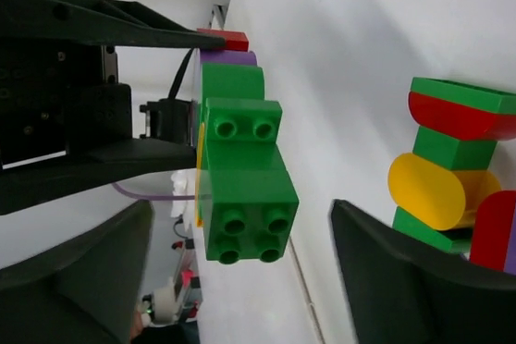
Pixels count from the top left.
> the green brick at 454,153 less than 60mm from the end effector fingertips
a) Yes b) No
b
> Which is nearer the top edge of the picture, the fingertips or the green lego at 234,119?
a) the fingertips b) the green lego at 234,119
b
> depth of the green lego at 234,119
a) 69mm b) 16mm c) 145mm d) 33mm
c
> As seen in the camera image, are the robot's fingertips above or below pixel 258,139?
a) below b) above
a
